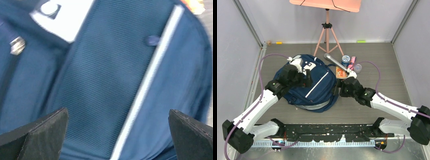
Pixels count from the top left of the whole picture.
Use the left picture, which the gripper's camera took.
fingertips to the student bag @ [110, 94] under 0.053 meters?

No.

